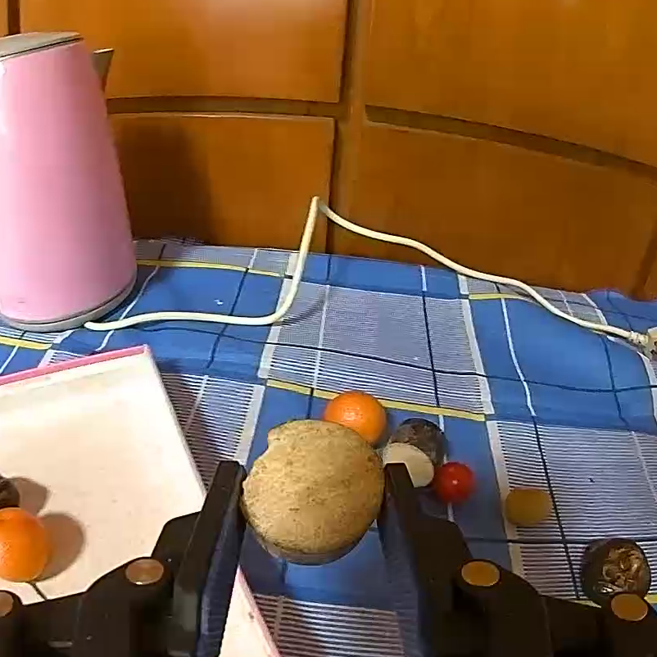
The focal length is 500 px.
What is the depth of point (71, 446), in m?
0.293
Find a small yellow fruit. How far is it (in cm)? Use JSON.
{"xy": [527, 505], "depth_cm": 27.1}
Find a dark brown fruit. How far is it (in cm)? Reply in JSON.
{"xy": [613, 568], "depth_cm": 22.5}
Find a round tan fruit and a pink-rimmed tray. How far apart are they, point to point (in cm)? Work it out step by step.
Round tan fruit: pixel (313, 497), depth ≈ 9.9 cm
Pink-rimmed tray: pixel (83, 403), depth ≈ 32.2 cm
Offset in the image plane ≈ 15.7 cm
Depth offset = 32.2 − 9.9 = 22.3 cm
Straight-line distance = √(offset in the image plane² + depth offset²) = √(15.7² + 22.3²) = 27.3 cm
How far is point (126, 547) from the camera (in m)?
0.240
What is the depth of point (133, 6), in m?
0.400
